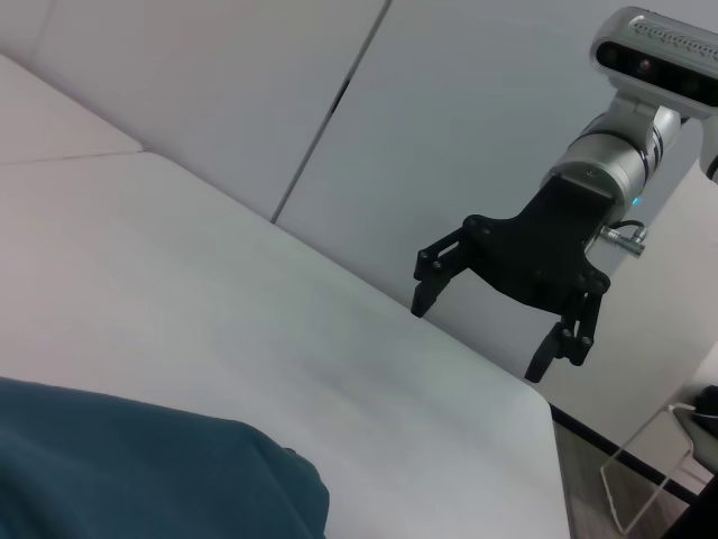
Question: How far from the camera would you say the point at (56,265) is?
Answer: I'd say 50.4 cm.

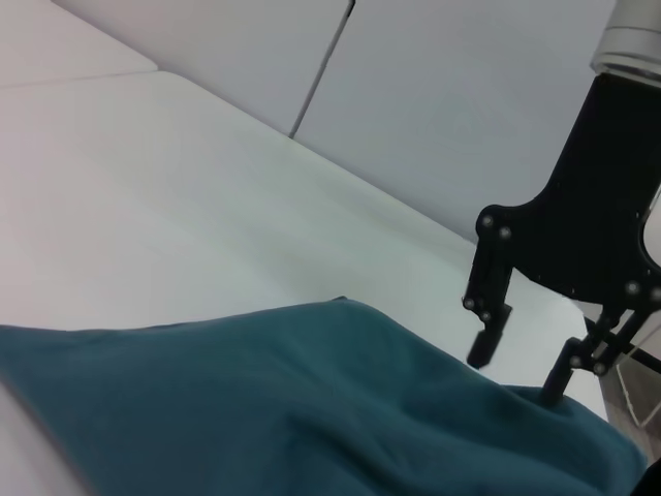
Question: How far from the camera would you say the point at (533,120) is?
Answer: I'd say 67.7 cm.

